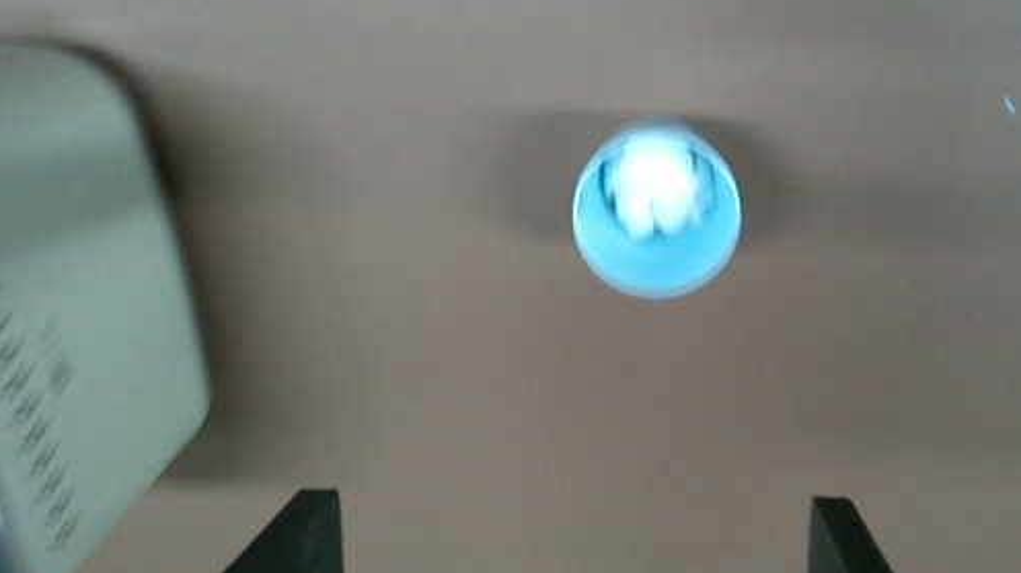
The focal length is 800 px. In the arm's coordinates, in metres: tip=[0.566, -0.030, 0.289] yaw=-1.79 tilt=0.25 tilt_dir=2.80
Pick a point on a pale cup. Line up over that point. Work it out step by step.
Pale cup: pixel (660, 210)
Going straight down, the gripper lands at: (620, 193)
Gap right in the image ~ 0.019 m
Gap up in the image ~ -0.009 m
Image right, in the arm's axes = (cos(yaw), sin(yaw)) = (cos(-1.79), sin(-1.79)) = (-0.217, -0.976)
Image up, in the arm's axes = (-sin(yaw), cos(yaw)) = (0.976, -0.217)
Move = gap right * image right + gap up * image up = 0.019 * (-0.217, -0.976) + (-0.009) * (0.976, -0.217) = (-0.013, -0.017) m
Target = tip + move = (0.566, -0.030) + (-0.013, -0.017) = (0.553, -0.047) m
Length of the move = sqrt((-0.013)**2 + (-0.017)**2) = 0.021 m
Lined up before the move (within 0.02 m)? 0.021 >= 0.02, so no
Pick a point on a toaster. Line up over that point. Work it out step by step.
Toaster: pixel (66, 333)
Going straight down, the gripper lands at: (620, 193)
Gap right in the image ~ -0.255 m
Gap up in the image ~ -0.043 m
Image right, in the arm's axes = (cos(yaw), sin(yaw)) = (cos(-1.79), sin(-1.79)) = (-0.217, -0.976)
Image up, in the arm's axes = (-sin(yaw), cos(yaw)) = (0.976, -0.217)
Move = gap right * image right + gap up * image up = -0.255 * (-0.217, -0.976) + (-0.043) * (0.976, -0.217) = (0.013, 0.258) m
Target = tip + move = (0.566, -0.030) + (0.013, 0.258) = (0.579, 0.228) m
Length of the move = sqrt(0.013**2 + 0.258**2) = 0.258 m
Lined up before the move (within 0.02 m)? 0.258 >= 0.02, so no
